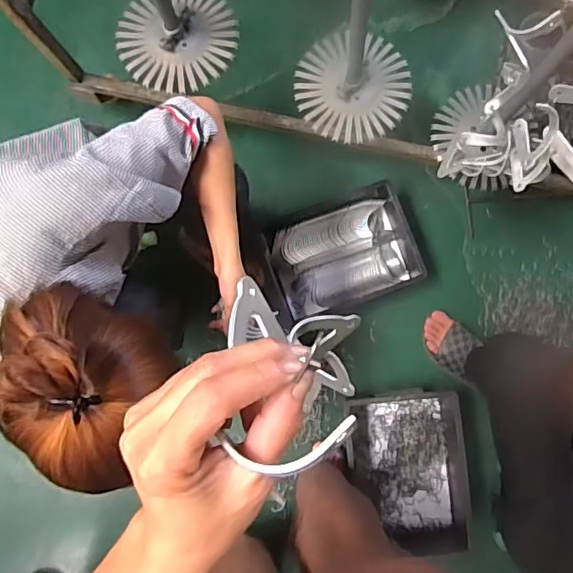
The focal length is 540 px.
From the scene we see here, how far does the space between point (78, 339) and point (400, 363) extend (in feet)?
2.843

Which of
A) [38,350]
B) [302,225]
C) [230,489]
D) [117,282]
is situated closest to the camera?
[230,489]

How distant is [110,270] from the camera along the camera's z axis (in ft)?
2.459

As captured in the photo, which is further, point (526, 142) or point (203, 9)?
point (203, 9)

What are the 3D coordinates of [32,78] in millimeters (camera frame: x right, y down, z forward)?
(-635, -529, 1401)

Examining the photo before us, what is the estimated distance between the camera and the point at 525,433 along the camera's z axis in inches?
33.65

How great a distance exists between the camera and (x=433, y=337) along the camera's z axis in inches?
49.67

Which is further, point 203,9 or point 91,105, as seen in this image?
point 91,105

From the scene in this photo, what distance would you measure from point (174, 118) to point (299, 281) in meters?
0.615

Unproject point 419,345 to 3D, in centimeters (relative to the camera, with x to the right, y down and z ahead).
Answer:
(33.3, 14.3, 130.7)

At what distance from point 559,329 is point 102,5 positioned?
145.1 centimetres

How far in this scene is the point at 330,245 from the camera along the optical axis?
1269 millimetres

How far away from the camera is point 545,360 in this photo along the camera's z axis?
784 millimetres

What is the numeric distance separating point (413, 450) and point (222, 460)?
109.8 centimetres

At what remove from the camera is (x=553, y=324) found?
50.14 inches

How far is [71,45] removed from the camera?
1.468 metres

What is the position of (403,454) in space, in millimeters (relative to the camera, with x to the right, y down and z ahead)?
(278, 390, 1256)

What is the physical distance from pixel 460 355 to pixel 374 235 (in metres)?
0.352

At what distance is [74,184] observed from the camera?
0.660 metres

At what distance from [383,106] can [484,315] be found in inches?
24.72

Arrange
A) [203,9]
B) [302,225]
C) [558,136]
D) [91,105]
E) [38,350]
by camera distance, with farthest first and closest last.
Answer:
[91,105], [302,225], [203,9], [558,136], [38,350]

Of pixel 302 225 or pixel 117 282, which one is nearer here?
pixel 117 282

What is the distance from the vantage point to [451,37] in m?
1.337
